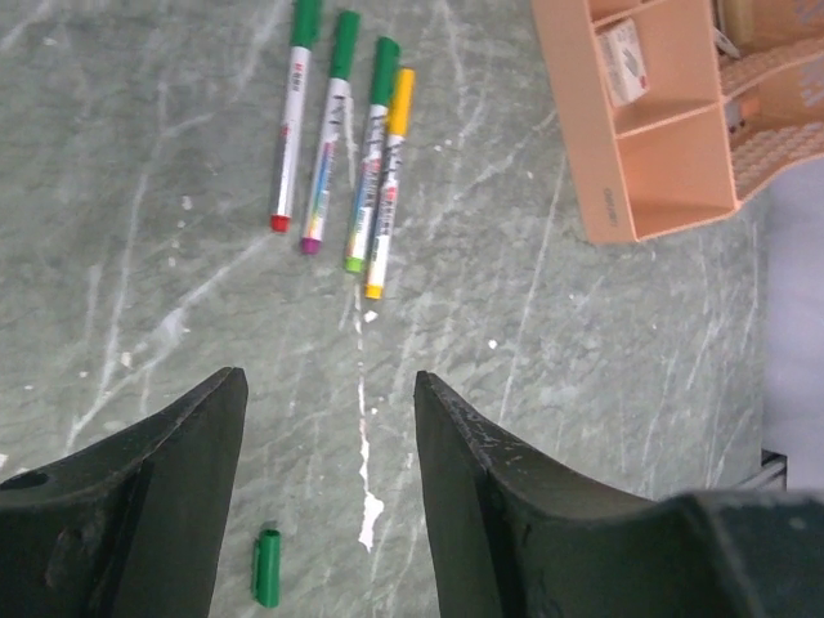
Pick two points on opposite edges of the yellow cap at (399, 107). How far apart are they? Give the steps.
Real size ≈ 4.1 cm
Edge pixels: (395, 133), (406, 67)
Size in the image = √((406 − 395)² + (133 − 67)²) = 67 px
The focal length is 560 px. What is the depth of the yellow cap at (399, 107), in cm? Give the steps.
Distance from the camera = focal length × real size / size in the image = 560 × 4.1 / 67 = 34.3 cm
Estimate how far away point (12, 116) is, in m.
0.236
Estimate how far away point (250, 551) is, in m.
0.312
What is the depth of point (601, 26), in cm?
40.2
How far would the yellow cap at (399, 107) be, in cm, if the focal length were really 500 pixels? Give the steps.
Distance from the camera = focal length × real size / size in the image = 500 × 4.1 / 67 = 30.6 cm
